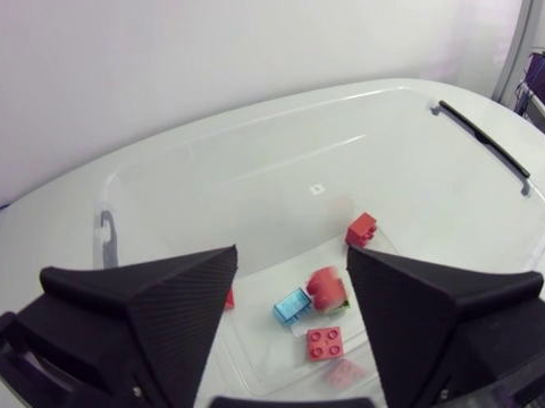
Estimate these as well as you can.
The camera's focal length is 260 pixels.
Q: Is the point at (x=248, y=198) at less than 0.4 metres from the camera? (Y/N)
A: Y
Q: Could you figure out which of the point at (x=353, y=39) and the point at (x=235, y=167) is farther away? Tell me briefly.
A: The point at (x=353, y=39), by depth.
Q: What's the z-distance of the container located at (x=279, y=147) from the camera? Answer in a sentence.
A: The camera is 0.188 metres from the container located at (x=279, y=147).
Q: What depth does the camera see the point at (x=449, y=109) at? Answer in a sentence.
A: That's 0.171 metres.
